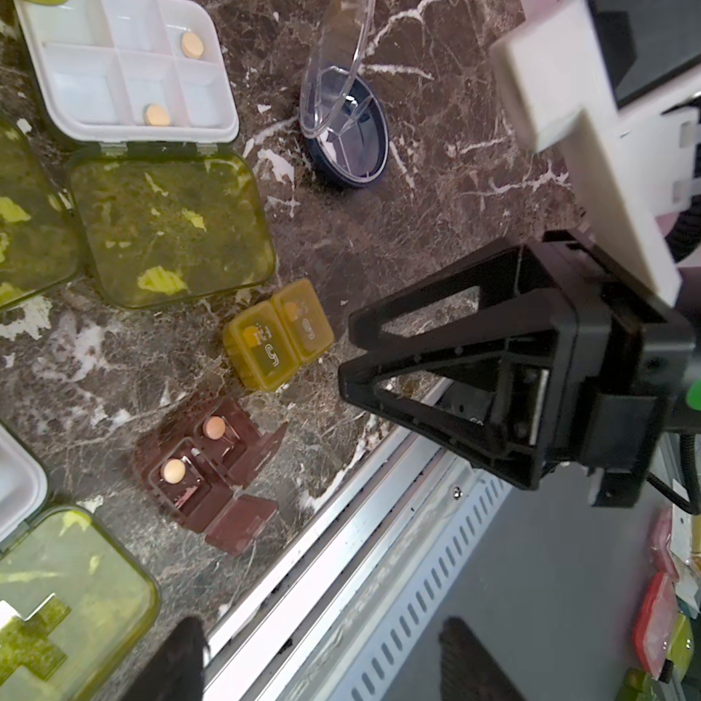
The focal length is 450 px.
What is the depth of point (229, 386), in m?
0.251
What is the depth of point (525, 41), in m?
0.121
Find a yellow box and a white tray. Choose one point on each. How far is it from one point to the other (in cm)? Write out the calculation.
Yellow box: at (298, 306), depth ≈ 25.2 cm
White tray: at (111, 63), depth ≈ 20.3 cm
Difference in the image plane ≈ 12.5 cm
Depth difference = 25.2 - 20.3 = 4.9 cm
Straight-line distance = √(difference in the image plane² + depth difference²) = √(12.5² + 4.9²) = 13.4 cm
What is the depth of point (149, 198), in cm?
22.7
